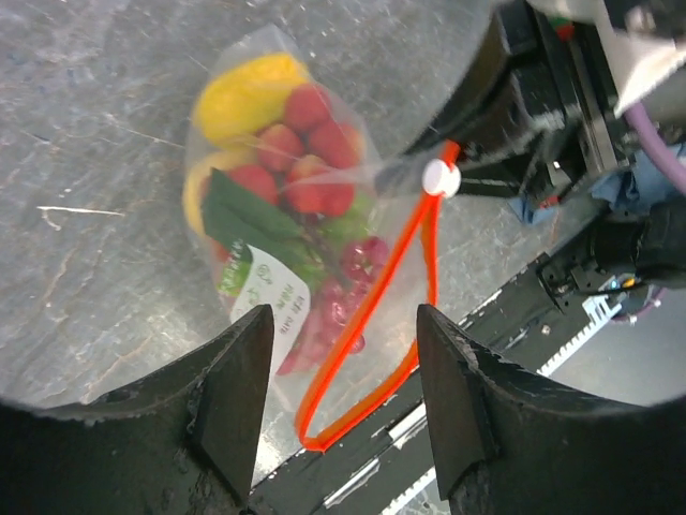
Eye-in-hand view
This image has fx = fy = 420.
* **the white slider est. width (millimeters):** 17
* **direct distance the yellow fruit near <243, 101>–the blue cloth near <635, 190> (millimeters):** 434
* **closest to lens, the yellow fruit near <243, 101> or the blue cloth near <635, 190>:** yellow fruit
